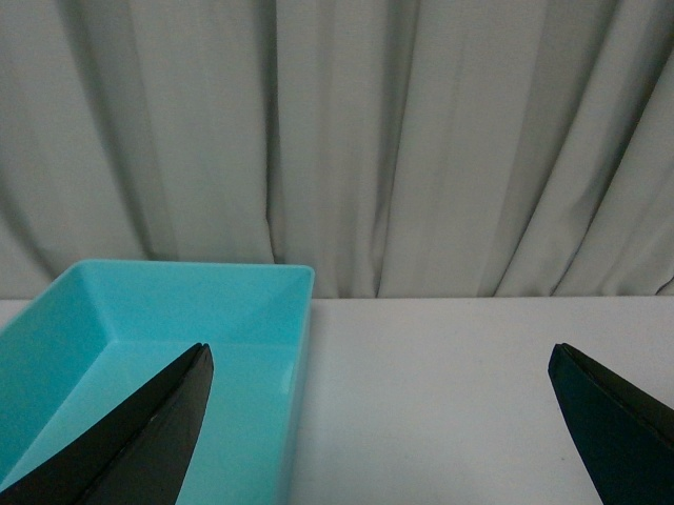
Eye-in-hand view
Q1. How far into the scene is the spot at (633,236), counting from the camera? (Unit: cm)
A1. 50.0 centimeters

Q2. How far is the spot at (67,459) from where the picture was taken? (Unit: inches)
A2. 2.5 inches

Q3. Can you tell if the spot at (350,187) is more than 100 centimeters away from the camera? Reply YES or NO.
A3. NO

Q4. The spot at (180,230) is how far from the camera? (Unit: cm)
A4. 47.6 centimeters

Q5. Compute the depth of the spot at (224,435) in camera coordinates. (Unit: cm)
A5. 37.0 centimeters

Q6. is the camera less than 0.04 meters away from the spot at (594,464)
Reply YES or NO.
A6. NO

